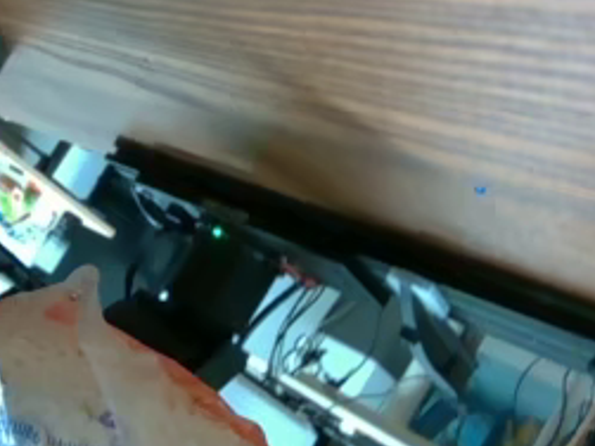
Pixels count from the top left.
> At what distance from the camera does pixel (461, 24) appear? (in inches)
9 in.
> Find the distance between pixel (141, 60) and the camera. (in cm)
40 cm.
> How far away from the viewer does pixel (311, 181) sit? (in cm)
43 cm.
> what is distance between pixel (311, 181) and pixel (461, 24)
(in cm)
21 cm.
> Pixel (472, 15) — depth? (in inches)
9 in.
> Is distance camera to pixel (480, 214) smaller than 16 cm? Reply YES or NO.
NO.
